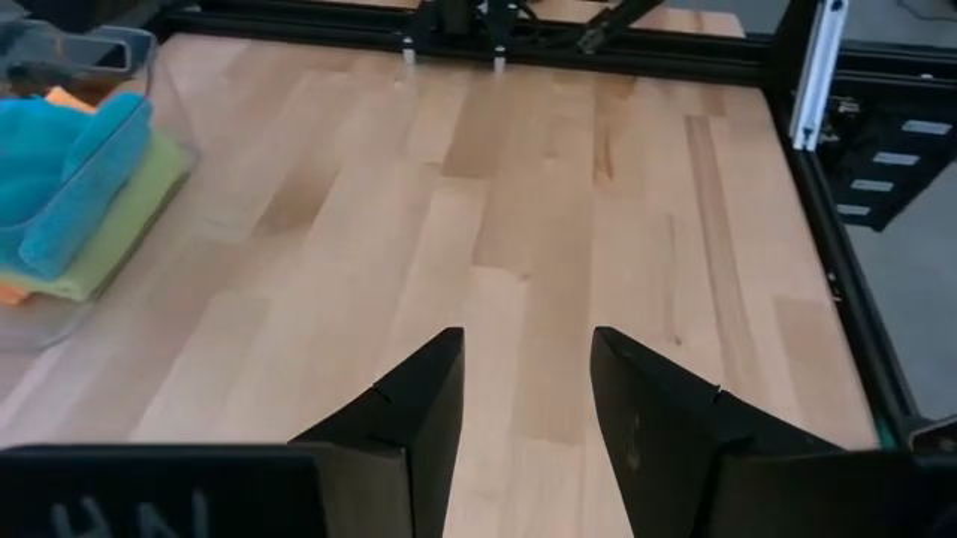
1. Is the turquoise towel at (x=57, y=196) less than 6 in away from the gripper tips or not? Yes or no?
No
